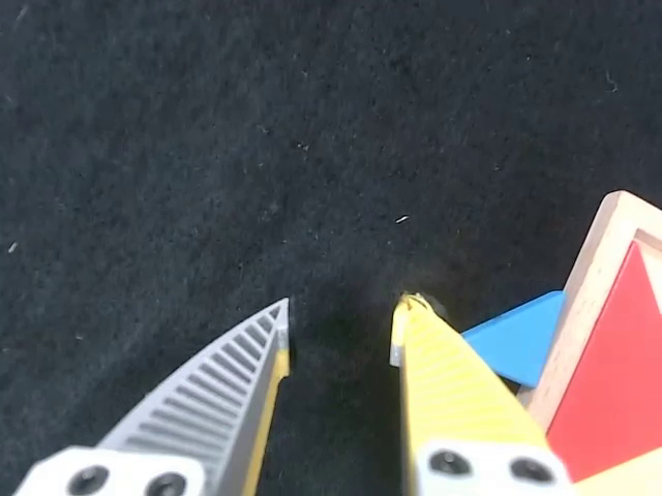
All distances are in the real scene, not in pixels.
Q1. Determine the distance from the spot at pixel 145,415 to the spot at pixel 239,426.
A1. 0.018 metres or so.

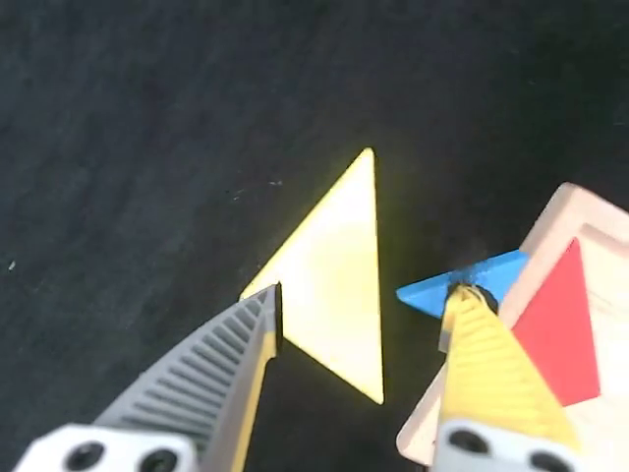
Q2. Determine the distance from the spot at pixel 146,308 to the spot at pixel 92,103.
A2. 0.070 metres or so.

